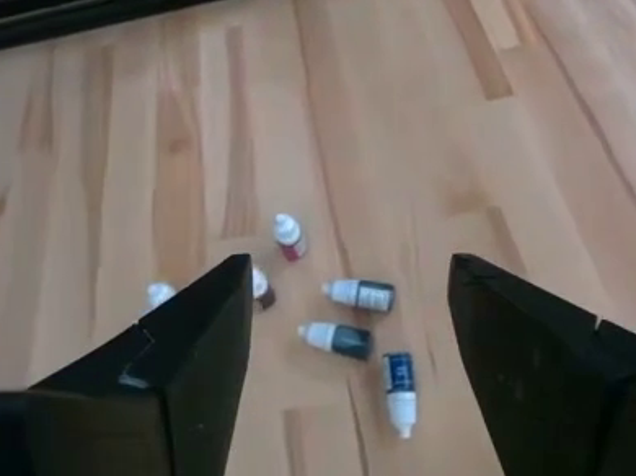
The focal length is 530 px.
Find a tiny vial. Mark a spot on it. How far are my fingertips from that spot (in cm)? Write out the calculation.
Where the fingertips would meet: pixel (362, 282), depth ~ 10.9 cm
Tiny vial: pixel (341, 339), depth ~ 33.6 cm
Forward = object depth - fingertip depth = 33.6 - 10.9 = 22.7 cm
Right of the fingertips ~ 0.9 cm
Down from the fingertips ~ 7.5 cm
Total distance = sqrt(forward**2 + right**2 + down**2) = sqrt(22.7**2 + 0.9**2 + 7.5**2) = 23.9 cm
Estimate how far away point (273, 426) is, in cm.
33.2
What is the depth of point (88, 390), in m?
0.057
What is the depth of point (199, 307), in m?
0.080
